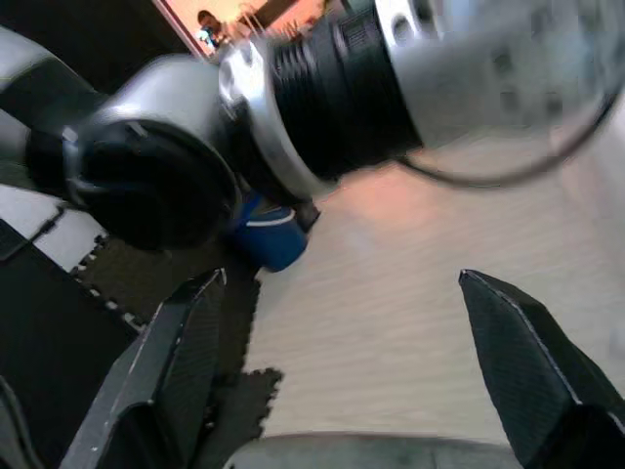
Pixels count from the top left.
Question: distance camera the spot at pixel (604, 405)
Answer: Around 64mm.

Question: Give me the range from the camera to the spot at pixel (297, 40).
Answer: Maybe 140mm.

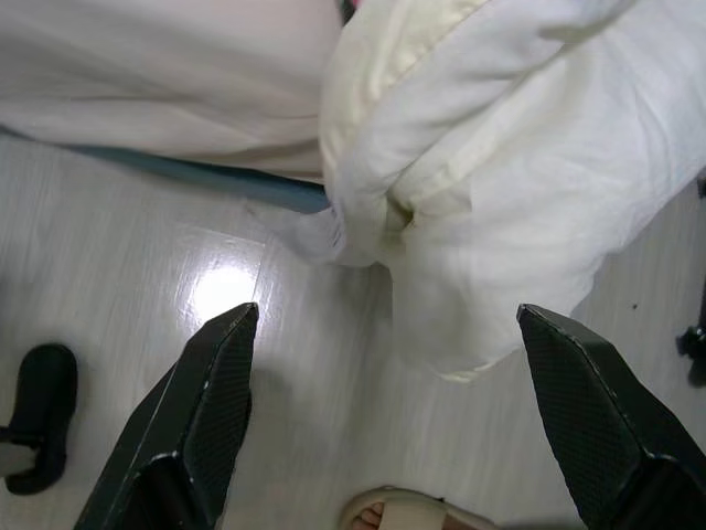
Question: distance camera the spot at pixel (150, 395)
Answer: Around 78mm.

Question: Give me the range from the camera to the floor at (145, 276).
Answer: Maybe 618mm.

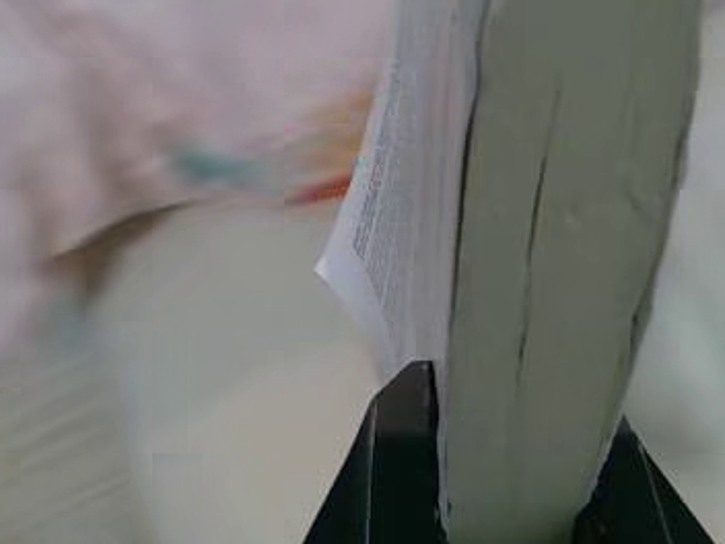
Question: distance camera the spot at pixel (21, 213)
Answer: Around 311mm.

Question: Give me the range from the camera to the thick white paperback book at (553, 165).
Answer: Maybe 60mm.

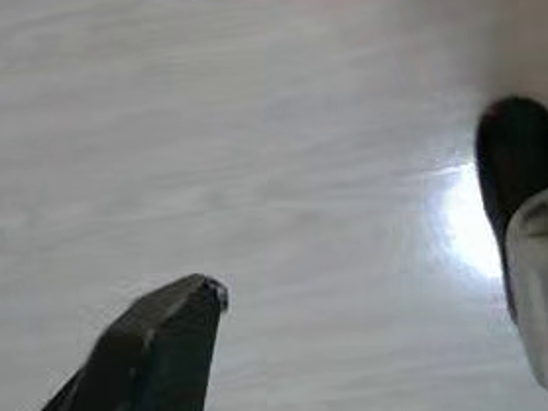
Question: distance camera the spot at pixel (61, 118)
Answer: Around 671mm.

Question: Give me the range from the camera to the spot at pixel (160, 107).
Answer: Maybe 648mm.

